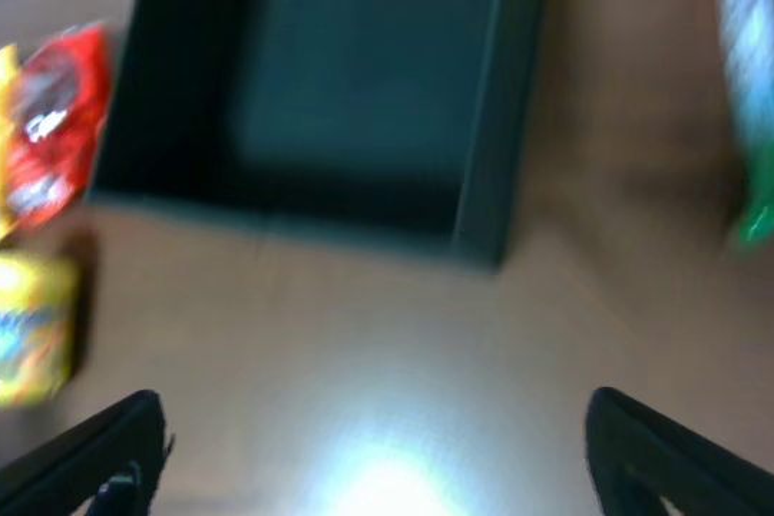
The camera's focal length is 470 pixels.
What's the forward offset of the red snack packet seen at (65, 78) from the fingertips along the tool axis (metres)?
0.282 metres.
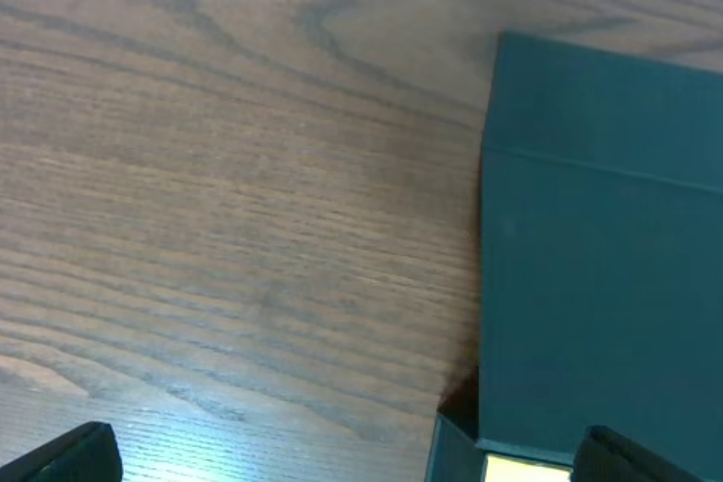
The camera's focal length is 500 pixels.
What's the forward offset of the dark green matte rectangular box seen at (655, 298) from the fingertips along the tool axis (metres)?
0.163 metres.
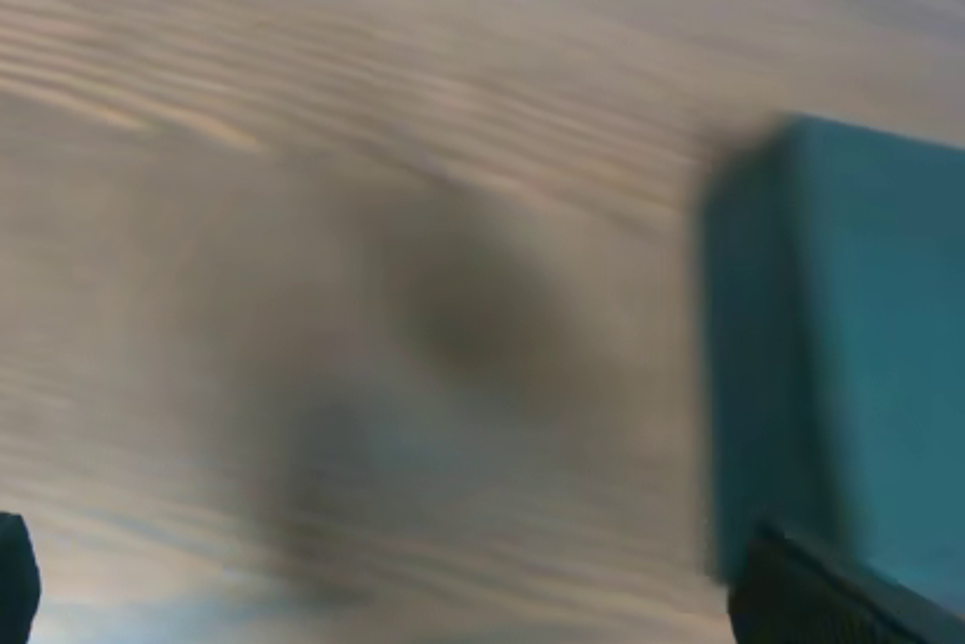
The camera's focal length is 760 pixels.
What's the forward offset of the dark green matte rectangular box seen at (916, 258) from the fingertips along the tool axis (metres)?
0.189 metres.
